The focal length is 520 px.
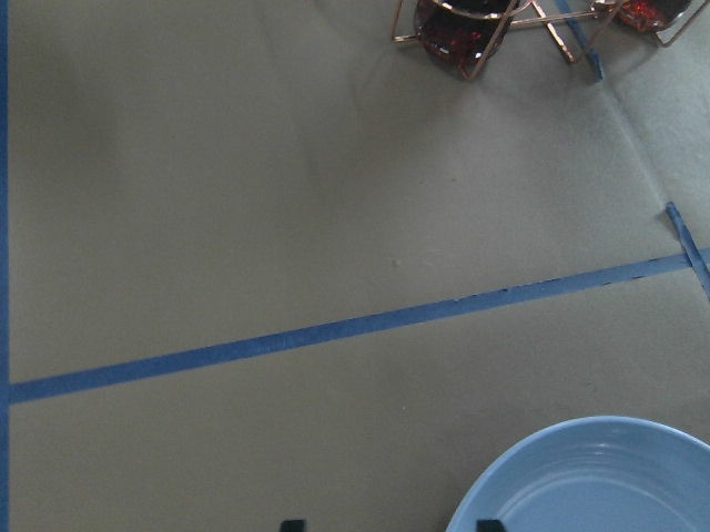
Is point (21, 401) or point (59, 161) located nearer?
point (21, 401)

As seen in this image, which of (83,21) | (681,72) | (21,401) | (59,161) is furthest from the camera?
(681,72)

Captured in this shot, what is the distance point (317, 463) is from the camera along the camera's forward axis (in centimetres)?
24.2

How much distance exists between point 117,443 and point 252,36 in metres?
0.26

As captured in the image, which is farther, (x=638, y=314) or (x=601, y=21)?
(x=601, y=21)

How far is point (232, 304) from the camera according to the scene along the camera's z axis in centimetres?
26.6

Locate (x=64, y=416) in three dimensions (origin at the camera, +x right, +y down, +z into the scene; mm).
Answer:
(-132, 67, 234)

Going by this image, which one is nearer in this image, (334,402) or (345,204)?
(334,402)

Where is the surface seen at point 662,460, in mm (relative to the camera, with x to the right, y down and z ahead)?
(148, 92, 247)

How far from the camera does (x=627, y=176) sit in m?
0.34

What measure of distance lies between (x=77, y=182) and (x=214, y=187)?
7.3 cm

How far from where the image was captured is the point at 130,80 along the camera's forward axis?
1.018 feet

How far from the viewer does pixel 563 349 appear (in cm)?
28.4

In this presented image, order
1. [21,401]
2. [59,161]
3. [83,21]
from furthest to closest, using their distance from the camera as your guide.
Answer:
1. [83,21]
2. [59,161]
3. [21,401]

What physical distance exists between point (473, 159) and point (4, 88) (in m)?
0.28

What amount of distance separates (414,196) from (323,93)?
0.296 feet

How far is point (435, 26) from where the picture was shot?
0.34 m

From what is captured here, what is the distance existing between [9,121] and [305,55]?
0.18 m

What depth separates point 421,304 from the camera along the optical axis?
11.11 inches

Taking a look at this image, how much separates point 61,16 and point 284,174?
0.18m

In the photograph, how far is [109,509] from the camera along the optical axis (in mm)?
222

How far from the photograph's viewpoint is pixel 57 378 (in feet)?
0.79

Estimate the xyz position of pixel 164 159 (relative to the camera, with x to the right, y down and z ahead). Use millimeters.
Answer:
(-108, -63, 293)
